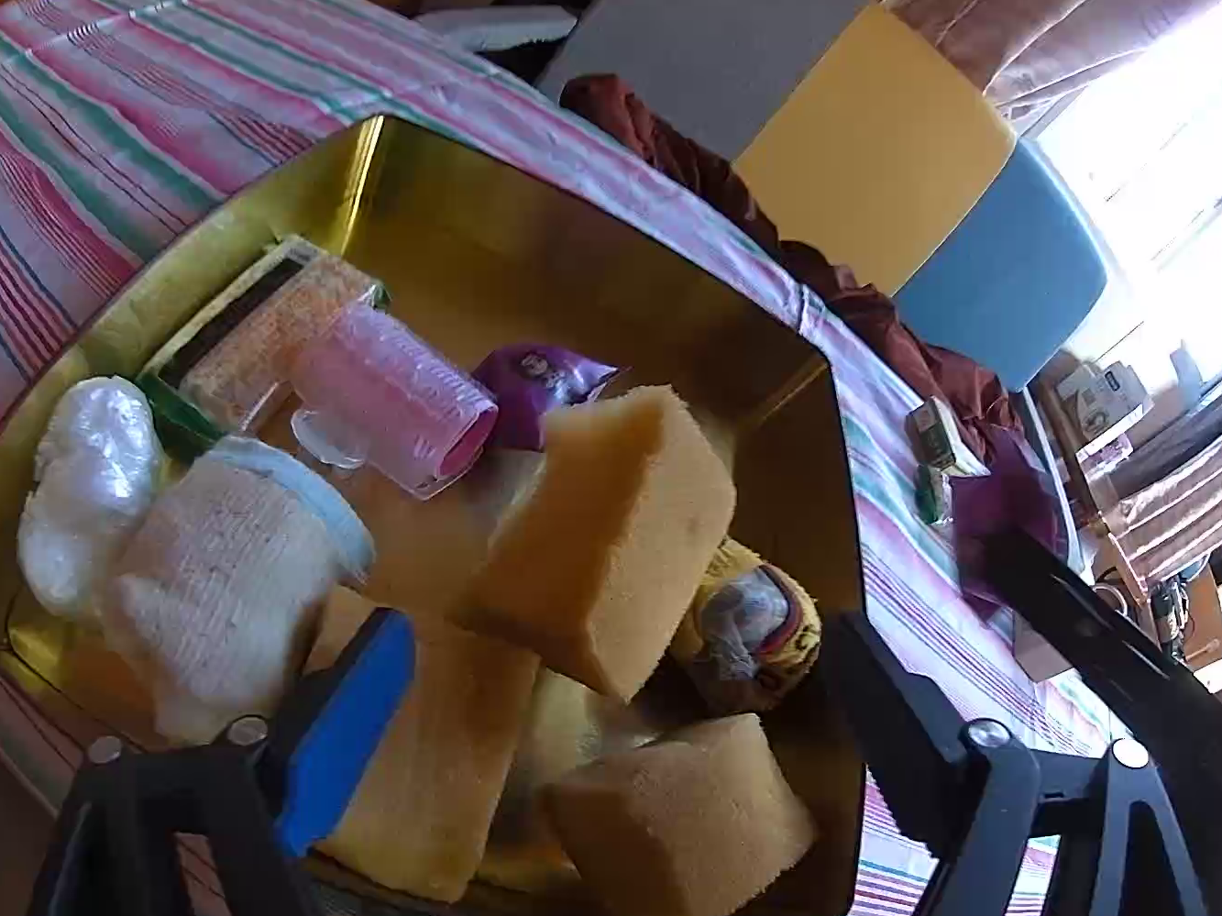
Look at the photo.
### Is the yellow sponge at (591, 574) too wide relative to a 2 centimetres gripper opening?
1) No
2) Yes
2

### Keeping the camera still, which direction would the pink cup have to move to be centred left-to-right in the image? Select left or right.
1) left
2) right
2

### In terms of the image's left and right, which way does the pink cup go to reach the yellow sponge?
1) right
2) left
1

